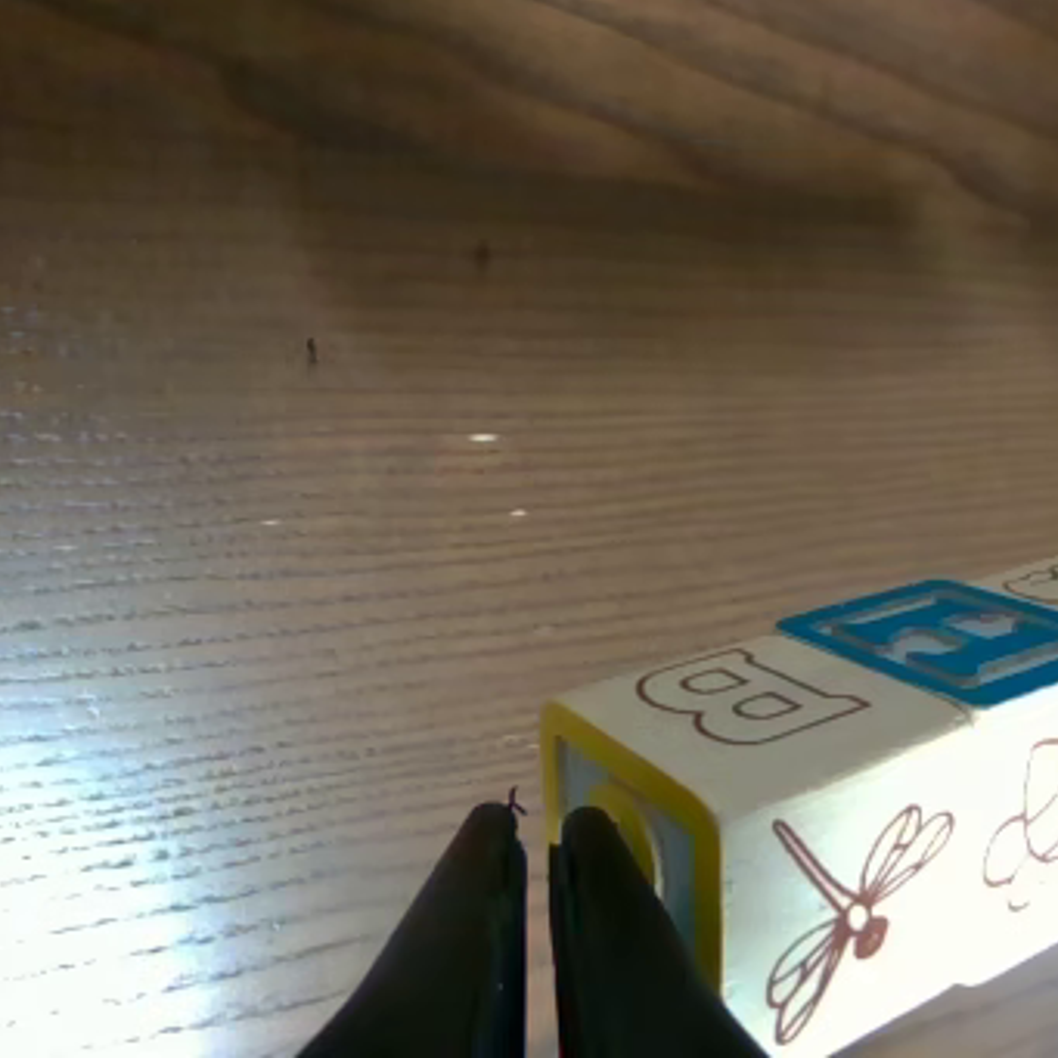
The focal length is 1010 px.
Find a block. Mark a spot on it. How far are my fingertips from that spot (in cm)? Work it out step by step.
Where the fingertips would meet: at (530, 858), depth ~ 9.5 cm
Block: at (867, 777), depth ~ 8.9 cm
Ahead = object depth - fingertip depth = 8.9 - 9.5 = -0.6 cm
Right of the fingertips ~ 3.0 cm
Down from the fingertips ~ -0.9 cm
Straight-line distance = sqrt(ahead**2 + right**2 + down**2) = sqrt((-0.6)**2 + 3.0**2 + (-0.9)**2) = 3.2 cm
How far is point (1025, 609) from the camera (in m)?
0.123
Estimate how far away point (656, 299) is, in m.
0.217
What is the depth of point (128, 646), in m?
0.175
